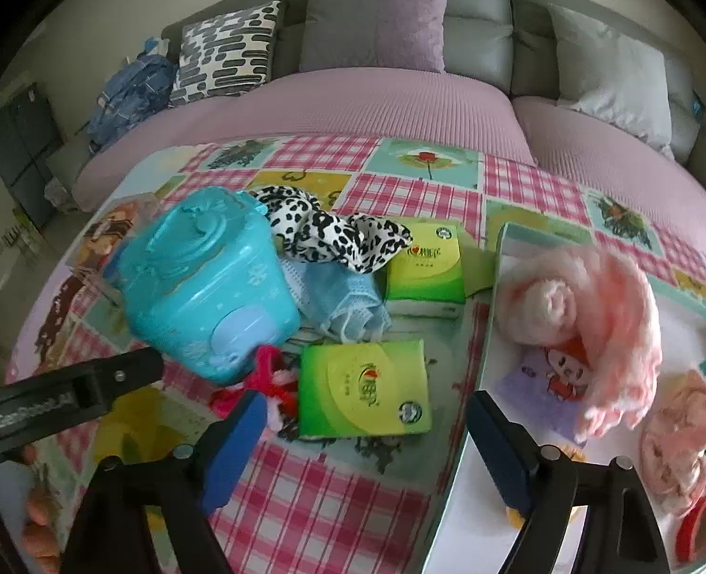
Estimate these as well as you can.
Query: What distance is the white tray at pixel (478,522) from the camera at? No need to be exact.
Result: I'd estimate 10 cm.
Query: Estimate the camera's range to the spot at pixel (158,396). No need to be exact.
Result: Approximately 16 cm.
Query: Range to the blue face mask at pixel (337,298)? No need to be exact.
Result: 16 cm.
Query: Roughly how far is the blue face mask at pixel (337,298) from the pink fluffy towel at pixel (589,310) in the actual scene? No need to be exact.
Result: Around 14 cm, point to point.
